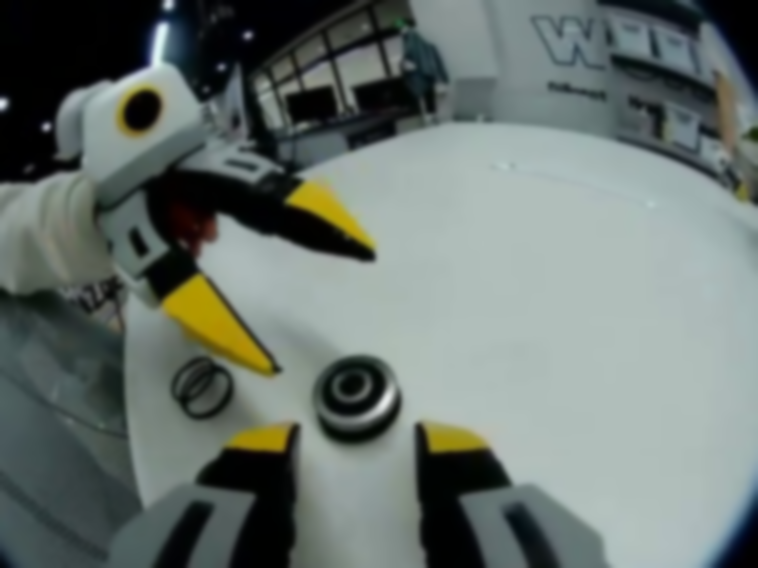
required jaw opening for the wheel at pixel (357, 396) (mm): 41
